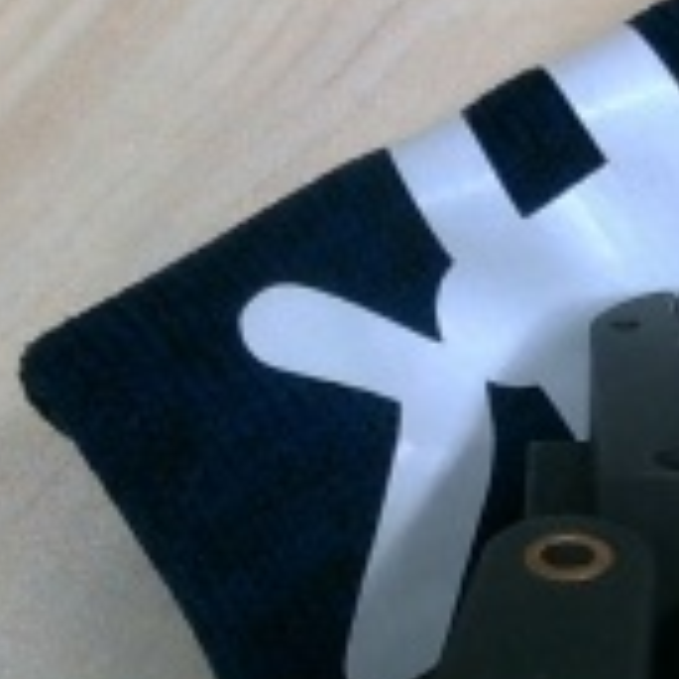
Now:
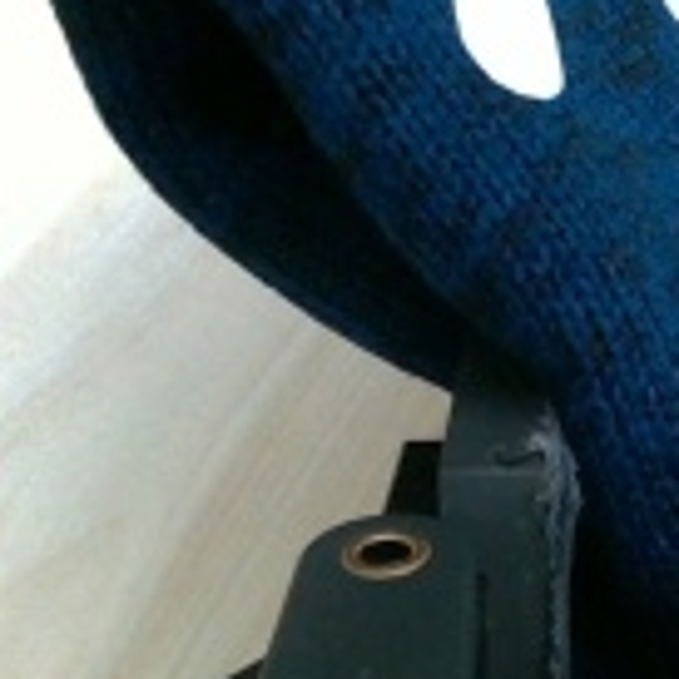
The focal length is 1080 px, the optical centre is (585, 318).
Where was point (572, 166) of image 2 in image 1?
moved
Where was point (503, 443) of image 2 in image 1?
on the gripper
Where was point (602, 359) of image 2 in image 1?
moved
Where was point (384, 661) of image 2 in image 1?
on the gripper
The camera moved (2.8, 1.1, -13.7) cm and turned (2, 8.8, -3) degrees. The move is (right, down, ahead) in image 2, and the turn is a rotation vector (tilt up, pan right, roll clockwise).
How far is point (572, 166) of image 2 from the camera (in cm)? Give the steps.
Same point in image 1: it moved, so can't triangulate
Depth by eye: about 8.6 cm
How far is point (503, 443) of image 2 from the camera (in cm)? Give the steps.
Same point in image 1: it moves with the camera, so can't triangulate
Depth by eye: about 8.0 cm
